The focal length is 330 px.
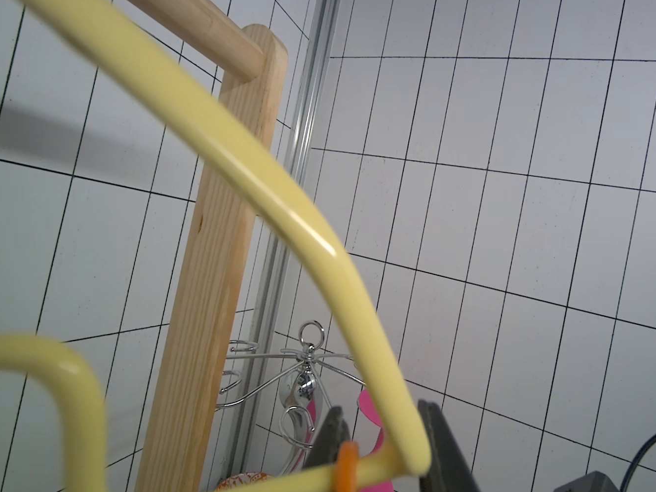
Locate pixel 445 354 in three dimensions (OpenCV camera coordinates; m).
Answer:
(0.187, 0.158, 0.506)

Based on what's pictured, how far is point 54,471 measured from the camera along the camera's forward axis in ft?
1.318

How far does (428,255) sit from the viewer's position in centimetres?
52.3

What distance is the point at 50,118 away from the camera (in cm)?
32.9

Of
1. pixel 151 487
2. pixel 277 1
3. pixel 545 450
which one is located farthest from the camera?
pixel 277 1

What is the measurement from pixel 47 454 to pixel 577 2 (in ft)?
2.784

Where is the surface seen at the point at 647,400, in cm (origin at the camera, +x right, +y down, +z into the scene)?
(42.2, 19.2, 38.8)

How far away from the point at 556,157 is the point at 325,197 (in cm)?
37.9

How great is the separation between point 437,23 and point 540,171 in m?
0.296

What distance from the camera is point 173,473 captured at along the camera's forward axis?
26.3 centimetres

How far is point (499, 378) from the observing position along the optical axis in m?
0.471

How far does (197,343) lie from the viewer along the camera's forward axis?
0.849 ft

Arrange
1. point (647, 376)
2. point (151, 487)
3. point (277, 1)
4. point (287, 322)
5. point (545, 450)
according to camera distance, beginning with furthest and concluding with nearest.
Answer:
point (287, 322) > point (277, 1) > point (545, 450) > point (647, 376) > point (151, 487)

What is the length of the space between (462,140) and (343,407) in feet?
1.513

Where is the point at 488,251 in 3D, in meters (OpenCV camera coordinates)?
(0.250, 0.008, 0.483)

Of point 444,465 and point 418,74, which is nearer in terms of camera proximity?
point 444,465

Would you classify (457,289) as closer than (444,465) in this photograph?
No

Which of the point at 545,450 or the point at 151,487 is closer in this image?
the point at 151,487

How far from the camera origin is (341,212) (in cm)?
59.5

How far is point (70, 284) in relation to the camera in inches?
14.73

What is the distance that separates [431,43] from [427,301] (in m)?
0.409

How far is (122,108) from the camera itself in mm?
375

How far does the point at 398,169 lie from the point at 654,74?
381 mm
